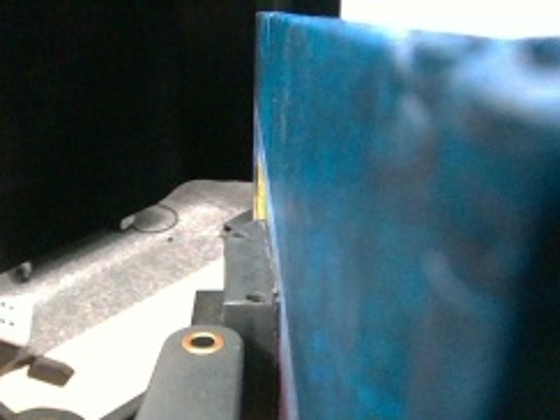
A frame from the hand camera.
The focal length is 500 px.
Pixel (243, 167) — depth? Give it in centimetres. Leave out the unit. 177.9
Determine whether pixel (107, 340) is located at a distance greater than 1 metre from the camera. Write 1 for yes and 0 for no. 0
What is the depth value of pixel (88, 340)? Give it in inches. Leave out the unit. 20.9
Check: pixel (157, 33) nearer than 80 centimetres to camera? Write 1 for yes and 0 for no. 0
